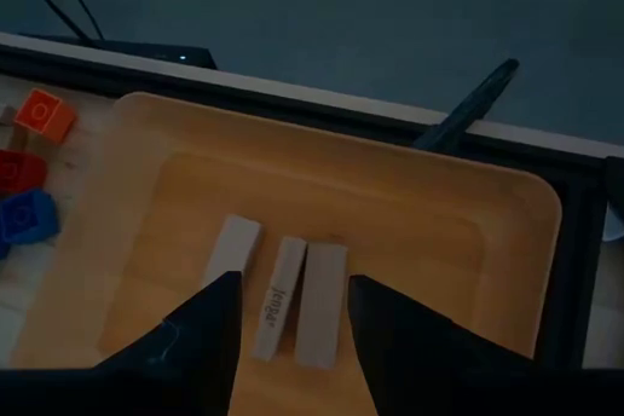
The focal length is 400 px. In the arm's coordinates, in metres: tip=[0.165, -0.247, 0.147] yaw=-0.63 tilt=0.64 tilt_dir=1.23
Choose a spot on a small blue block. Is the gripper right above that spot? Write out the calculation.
Small blue block: pixel (26, 209)
Going straight down, the gripper lands at: (328, 306)
Error right in the image ≈ -0.219 m
Error up in the image ≈ 0.069 m
Image right, in the arm's axes = (cos(yaw), sin(yaw)) = (cos(-0.63), sin(-0.63)) = (0.808, -0.589)
Image up, in the arm's axes = (-sin(yaw), cos(yaw)) = (0.589, 0.808)
Move = error right × image right + error up × image up = -0.219 × (0.808, -0.589) + 0.069 × (0.589, 0.808) = (-0.136, 0.185) m
New position = tip + move = (0.165, -0.247) + (-0.136, 0.185) = (0.029, -0.062) m
Length of the move = √((-0.136)² + 0.185²) = 0.230 m
Lined up (within 0.02 m)? 0.230 ≥ 0.02, so no
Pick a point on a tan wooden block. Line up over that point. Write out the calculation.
Tan wooden block: pixel (316, 330)
Going straight down, the gripper lands at: (328, 306)
Error right in the image ≈ -0.007 m
Error up in the image ≈ -0.015 m
Image right, in the arm's axes = (cos(yaw), sin(yaw)) = (cos(-0.63), sin(-0.63)) = (0.808, -0.589)
Image up, in the arm's axes = (-sin(yaw), cos(yaw)) = (0.589, 0.808)
Move = error right × image right + error up × image up = -0.007 × (0.808, -0.589) + (-0.015) × (0.589, 0.808) = (-0.014, -0.008) m
New position = tip + move = (0.165, -0.247) + (-0.014, -0.008) = (0.151, -0.255) m
Length of the move = √((-0.014)² + (-0.008)²) = 0.016 m
Already lined up (within 0.02 m)? 0.016 < 0.02, so yes
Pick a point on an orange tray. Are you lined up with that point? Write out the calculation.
Orange tray: pixel (445, 221)
Going straight down, the gripper lands at: (328, 306)
Error right in the image ≈ 0.076 m
Error up in the image ≈ 0.053 m
Image right, in the arm's axes = (cos(yaw), sin(yaw)) = (cos(-0.63), sin(-0.63)) = (0.808, -0.589)
Image up, in the arm's axes = (-sin(yaw), cos(yaw)) = (0.589, 0.808)
Move = error right × image right + error up × image up = 0.076 × (0.808, -0.589) + 0.053 × (0.589, 0.808) = (0.093, -0.002) m
New position = tip + move = (0.165, -0.247) + (0.093, -0.002) = (0.258, -0.249) m
Length of the move = √(0.093² + (-0.002)²) = 0.093 m
Lined up (within 0.02 m)? 0.093 ≥ 0.02, so no
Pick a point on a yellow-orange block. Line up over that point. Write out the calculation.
Yellow-orange block: pixel (45, 115)
Going straight down, the gripper lands at: (328, 306)
Error right in the image ≈ -0.215 m
Error up in the image ≈ 0.148 m
Image right, in the arm's axes = (cos(yaw), sin(yaw)) = (cos(-0.63), sin(-0.63)) = (0.808, -0.589)
Image up, in the arm's axes = (-sin(yaw), cos(yaw)) = (0.589, 0.808)
Move = error right × image right + error up × image up = -0.215 × (0.808, -0.589) + 0.148 × (0.589, 0.808) = (-0.087, 0.246) m
New position = tip + move = (0.165, -0.247) + (-0.087, 0.246) = (0.078, -0.001) m
Length of the move = √((-0.087)² + 0.246²) = 0.261 m
Already lined up (within 0.02 m)? 0.261 ≥ 0.02, so no
